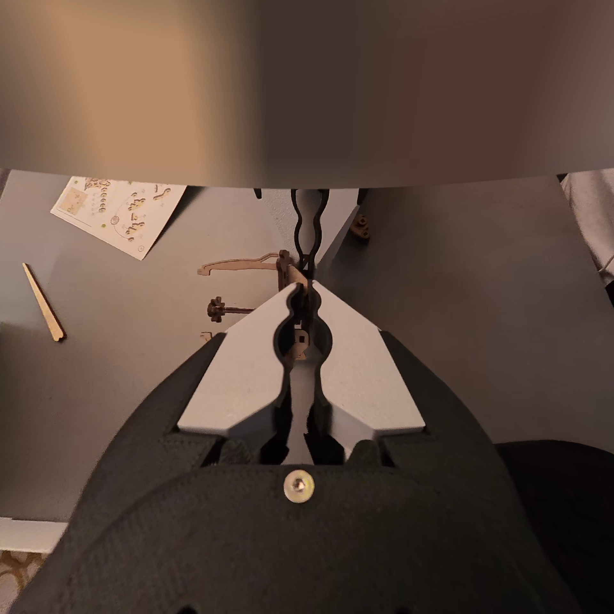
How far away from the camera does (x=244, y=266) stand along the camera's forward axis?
0.169m

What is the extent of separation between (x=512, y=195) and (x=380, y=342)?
0.756 ft

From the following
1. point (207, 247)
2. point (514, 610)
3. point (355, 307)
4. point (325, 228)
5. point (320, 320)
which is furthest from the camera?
point (207, 247)

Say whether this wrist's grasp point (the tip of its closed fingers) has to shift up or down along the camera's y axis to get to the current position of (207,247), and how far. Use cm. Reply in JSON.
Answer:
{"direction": "up", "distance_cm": 4.2}

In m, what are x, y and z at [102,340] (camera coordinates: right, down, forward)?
(-0.181, 0.030, 0.229)

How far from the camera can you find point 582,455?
0.154m

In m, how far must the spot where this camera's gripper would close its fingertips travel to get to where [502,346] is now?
0.154

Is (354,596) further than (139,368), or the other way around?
(139,368)

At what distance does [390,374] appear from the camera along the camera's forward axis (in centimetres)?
7.9

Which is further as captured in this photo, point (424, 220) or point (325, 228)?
point (424, 220)

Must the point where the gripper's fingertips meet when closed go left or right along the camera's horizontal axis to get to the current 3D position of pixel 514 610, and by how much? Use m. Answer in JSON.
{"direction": "right", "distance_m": 0.030}

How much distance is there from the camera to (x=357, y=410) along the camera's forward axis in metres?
0.068

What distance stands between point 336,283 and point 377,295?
3.5 cm

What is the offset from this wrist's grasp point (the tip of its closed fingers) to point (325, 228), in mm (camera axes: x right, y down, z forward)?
(12, -34, 7)

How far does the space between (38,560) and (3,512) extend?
0.163 ft

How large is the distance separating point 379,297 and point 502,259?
104mm

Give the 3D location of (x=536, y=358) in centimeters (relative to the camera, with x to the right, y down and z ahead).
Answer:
(16.3, 3.7, 18.4)

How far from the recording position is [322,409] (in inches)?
2.81

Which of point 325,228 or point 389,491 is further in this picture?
point 325,228

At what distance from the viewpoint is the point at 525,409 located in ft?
0.574

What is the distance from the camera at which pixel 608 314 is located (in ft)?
0.612

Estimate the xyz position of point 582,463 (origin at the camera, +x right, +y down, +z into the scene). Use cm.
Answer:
(16.2, 9.2, 15.1)

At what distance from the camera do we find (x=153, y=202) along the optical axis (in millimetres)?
263

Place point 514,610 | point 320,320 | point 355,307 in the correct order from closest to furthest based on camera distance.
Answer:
point 514,610 → point 320,320 → point 355,307

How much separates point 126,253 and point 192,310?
0.326ft

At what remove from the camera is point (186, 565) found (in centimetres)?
4.1

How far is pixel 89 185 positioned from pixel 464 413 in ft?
1.265
